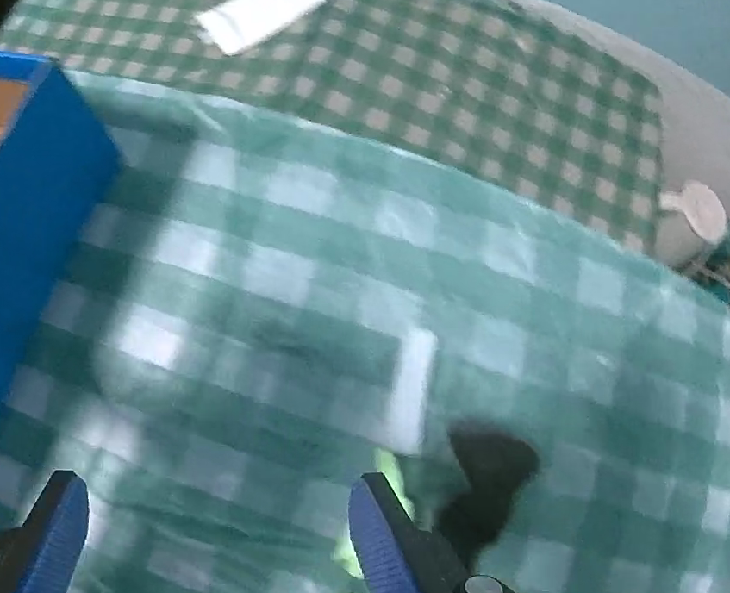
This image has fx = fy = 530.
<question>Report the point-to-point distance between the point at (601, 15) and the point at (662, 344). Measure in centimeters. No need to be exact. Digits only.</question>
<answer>68</answer>
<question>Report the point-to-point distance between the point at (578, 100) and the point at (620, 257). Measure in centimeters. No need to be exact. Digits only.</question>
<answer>56</answer>
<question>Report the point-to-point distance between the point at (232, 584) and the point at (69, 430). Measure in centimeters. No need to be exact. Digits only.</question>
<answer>14</answer>
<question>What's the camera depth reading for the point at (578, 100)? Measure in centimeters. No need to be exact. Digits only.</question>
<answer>78</answer>
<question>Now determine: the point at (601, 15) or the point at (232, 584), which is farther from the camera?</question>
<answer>point at (601, 15)</answer>
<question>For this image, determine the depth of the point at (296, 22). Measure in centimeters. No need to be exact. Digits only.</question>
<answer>77</answer>
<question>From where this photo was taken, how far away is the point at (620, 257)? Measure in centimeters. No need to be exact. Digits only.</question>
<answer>34</answer>
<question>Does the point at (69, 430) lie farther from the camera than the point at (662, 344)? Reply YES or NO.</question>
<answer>NO</answer>
